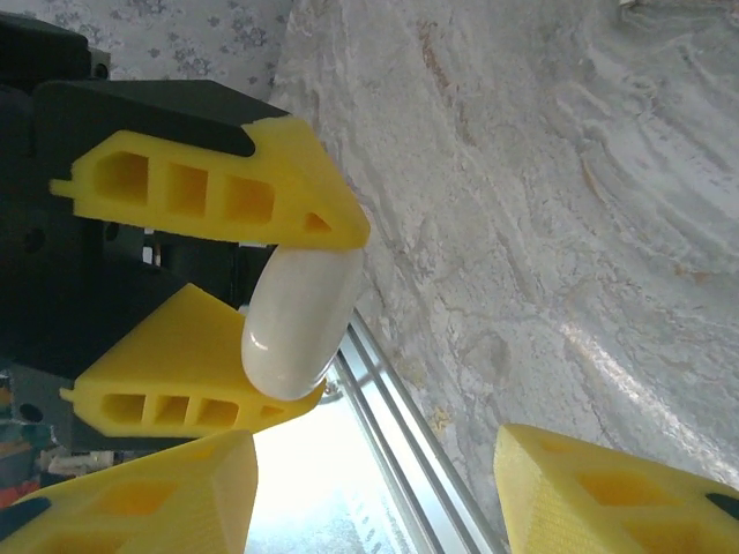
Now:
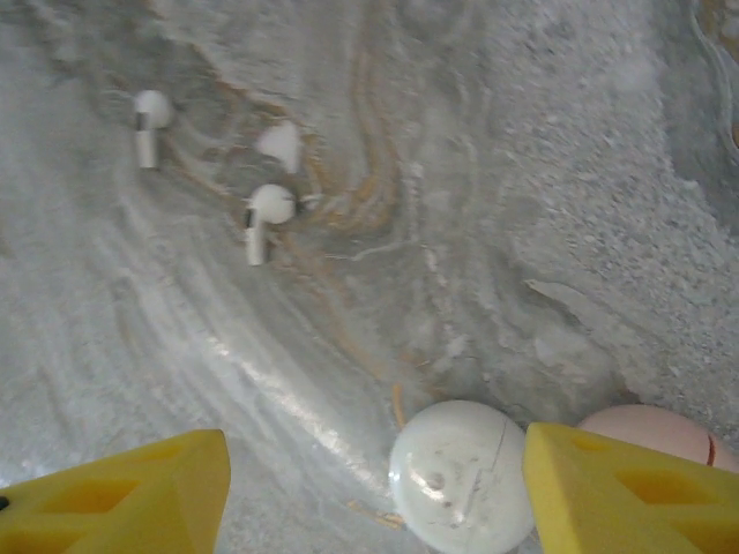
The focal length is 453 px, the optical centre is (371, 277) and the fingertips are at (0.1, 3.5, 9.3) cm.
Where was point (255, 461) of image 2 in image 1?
out of view
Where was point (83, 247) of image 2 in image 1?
[546, 113]
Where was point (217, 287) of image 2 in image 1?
[718, 103]
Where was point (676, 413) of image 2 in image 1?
out of view
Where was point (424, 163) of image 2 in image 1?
out of view
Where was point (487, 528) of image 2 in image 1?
out of view
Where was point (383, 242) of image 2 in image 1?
out of view
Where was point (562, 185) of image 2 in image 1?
out of view
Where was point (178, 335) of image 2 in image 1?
[659, 169]
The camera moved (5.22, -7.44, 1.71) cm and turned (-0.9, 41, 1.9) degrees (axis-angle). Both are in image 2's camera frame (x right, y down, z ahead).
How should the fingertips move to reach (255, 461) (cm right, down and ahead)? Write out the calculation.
Match in image 1: out of view, so can't triangulate
Depth by eye ≈ 18.5 cm
Right of the camera = (x - centre x) * depth / focal length = (255 - 371) * 18.5 / 453 = -4.7 cm
Down from the camera = (y - centre y) * depth / focal length = (461 - 277) * 18.5 / 453 = 7.5 cm
Offset = (right, down, depth) - fingertips = (-4.7, 7.5, 18.5) - (0.1, 3.5, 9.3) = (-4.8, 4.0, 9.2) cm
Between the fingers? no
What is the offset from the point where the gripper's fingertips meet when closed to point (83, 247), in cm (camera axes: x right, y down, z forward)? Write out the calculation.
Match in image 1: (546, 113)
Lens distortion: small
With the camera's turn undone = (546, 113) rotated by (0.9, -41, -1.9) degrees = (201, 105)
Disparity in y = 105 - 247 = -142 px
Pixels from centre = 105 - 277 = -172 px
Depth = (focal length * move down - pixels from centre * move ahead) / disparity = (453 * (-7.44) - (-172) * 1.71) / (-142) = (-3370.32 - (-294.12)) / (-142) = -3076.2 / (-142) = 21.7 cm
Right of the camera = (x - centre x) * depth / focal length = (83 - 371) * 21.7 / 453 = -13.8 cm
Down from the camera = (y - centre y) * depth / focal length = (247 - 277) * 21.7 / 453 = -1.4 cm
Offset = (right, down, depth) - fingertips = (-13.8, -1.4, 21.7) - (0.1, 3.5, 9.3) = (-13.9, -4.9, 12.4) cm
Between the fingers? no
